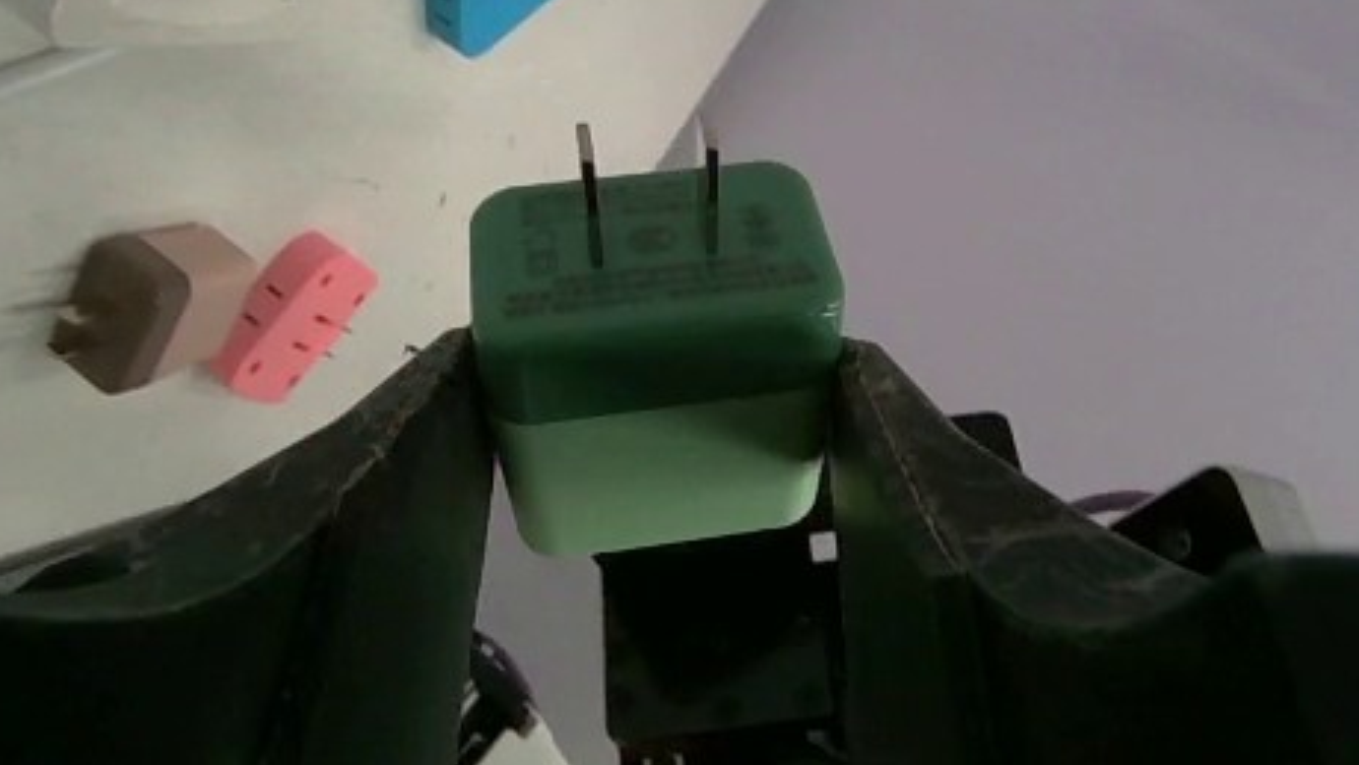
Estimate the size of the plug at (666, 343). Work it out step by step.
Real size ≈ 4.0 cm
Edges: (476, 362), (841, 326)
Apparent size = √((841 − 476)² + (362 − 326)²) = 367 px
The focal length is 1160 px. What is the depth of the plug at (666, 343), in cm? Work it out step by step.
Distance from the camera = focal length × real size ÷ apparent size = 1160 × 4.0 ÷ 367 = 12.6 cm
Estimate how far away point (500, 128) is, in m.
0.519
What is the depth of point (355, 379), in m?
0.555
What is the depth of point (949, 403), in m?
0.780
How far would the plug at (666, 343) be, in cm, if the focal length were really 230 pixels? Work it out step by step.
Distance from the camera = focal length × real size ÷ apparent size = 230 × 4.0 ÷ 367 = 2.5 cm
